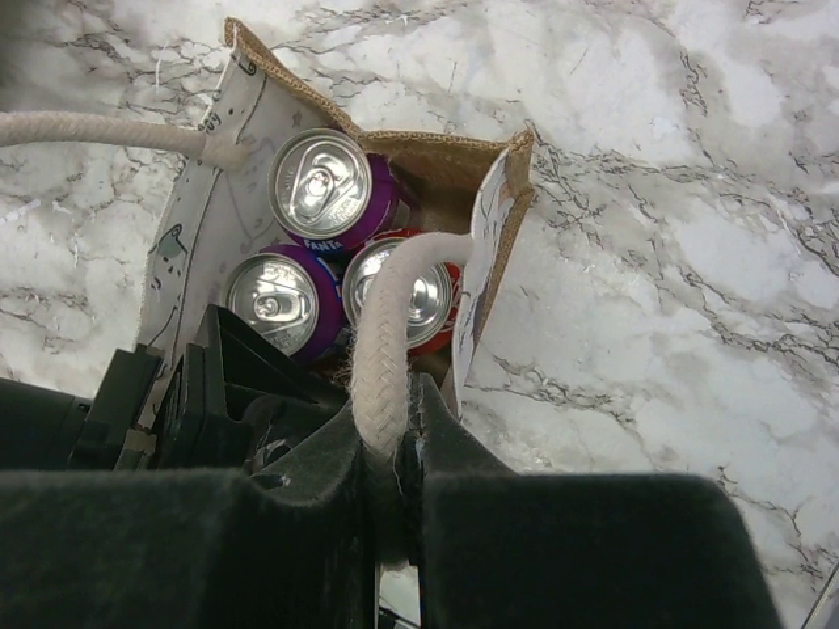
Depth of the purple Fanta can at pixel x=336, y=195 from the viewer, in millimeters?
251 mm.
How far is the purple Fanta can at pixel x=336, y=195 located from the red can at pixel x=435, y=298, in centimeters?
7.0 cm.
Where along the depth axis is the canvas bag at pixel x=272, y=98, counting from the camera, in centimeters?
23.4 cm.
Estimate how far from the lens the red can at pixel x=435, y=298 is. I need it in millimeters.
243 mm.
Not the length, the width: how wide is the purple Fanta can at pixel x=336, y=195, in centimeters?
6.0 cm.
